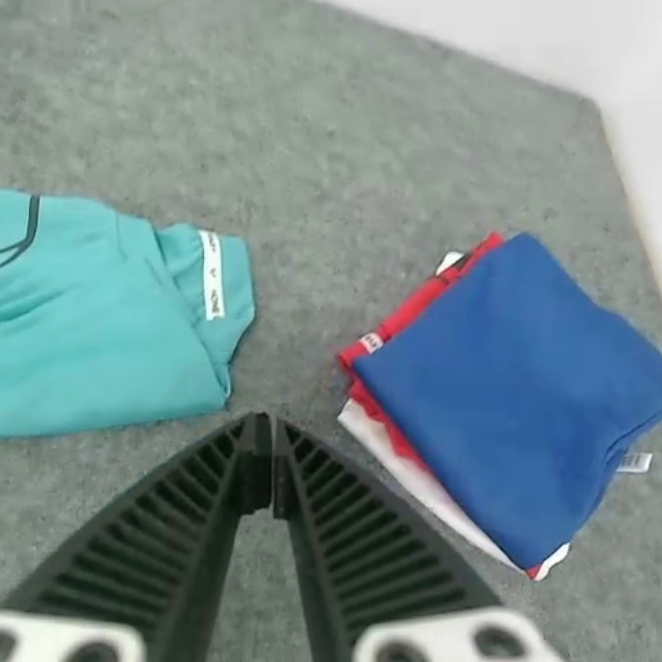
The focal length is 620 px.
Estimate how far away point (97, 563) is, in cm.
8.6
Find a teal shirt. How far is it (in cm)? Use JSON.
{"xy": [37, 333], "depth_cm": 29.8}
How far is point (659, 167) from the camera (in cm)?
56.5
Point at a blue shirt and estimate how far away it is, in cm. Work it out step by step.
Pixel: (513, 386)
Edge pixels: (444, 293), (606, 484)
Span in the image = √((606 − 444)² + (484 − 293)²) = 250 px
Real span ≈ 13.6 cm
Depth = focal length × real span / span in the image = 620 × 13.6 / 250 = 33.7 cm
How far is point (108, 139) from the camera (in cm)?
37.5
